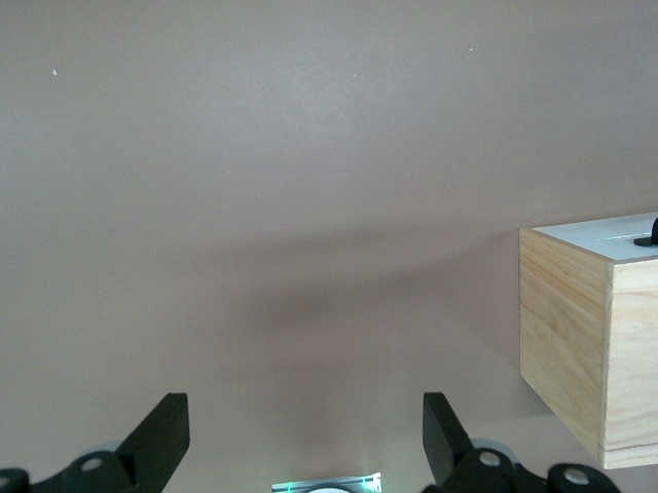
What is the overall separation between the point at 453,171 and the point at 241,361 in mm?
445

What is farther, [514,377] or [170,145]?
[514,377]

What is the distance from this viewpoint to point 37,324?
62.0 centimetres

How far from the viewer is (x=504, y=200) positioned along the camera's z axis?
1.942 feet

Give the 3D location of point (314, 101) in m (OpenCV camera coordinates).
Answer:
(-0.025, -0.207, 0.548)

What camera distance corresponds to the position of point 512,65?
54.3cm

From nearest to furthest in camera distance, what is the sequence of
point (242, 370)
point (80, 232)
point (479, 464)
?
point (479, 464)
point (80, 232)
point (242, 370)

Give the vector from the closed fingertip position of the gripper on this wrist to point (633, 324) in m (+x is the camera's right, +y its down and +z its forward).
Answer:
(0.337, 0.017, 0.263)

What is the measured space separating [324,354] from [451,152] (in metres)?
0.370

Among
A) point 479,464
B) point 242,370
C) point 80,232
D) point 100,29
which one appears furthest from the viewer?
point 242,370

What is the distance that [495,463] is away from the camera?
0.101 m

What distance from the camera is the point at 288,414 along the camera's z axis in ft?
2.218

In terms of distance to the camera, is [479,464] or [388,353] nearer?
[479,464]

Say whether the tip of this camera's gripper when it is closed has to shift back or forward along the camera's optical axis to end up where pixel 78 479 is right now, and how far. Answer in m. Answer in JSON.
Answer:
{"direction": "back", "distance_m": 0.066}

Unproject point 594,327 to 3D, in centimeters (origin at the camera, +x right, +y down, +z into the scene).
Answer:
(30.0, 8.7, 45.2)

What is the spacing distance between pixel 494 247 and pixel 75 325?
66.5 centimetres

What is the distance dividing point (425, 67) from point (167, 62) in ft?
1.143

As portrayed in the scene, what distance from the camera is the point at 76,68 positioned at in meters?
0.528

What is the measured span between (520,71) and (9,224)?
30.05 inches

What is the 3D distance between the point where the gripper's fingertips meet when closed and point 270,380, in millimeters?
524

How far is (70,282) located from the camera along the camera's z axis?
1.983 feet

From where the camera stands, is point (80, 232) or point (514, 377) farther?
point (514, 377)

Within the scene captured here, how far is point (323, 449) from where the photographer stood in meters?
0.696

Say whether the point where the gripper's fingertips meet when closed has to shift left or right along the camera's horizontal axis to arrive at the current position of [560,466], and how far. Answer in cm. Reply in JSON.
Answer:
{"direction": "right", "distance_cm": 7.0}

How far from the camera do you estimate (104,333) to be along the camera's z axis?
0.628 metres

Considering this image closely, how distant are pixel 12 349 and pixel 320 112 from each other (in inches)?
24.02

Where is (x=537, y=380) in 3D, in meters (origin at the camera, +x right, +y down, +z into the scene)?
(0.315, 0.199, 0.607)
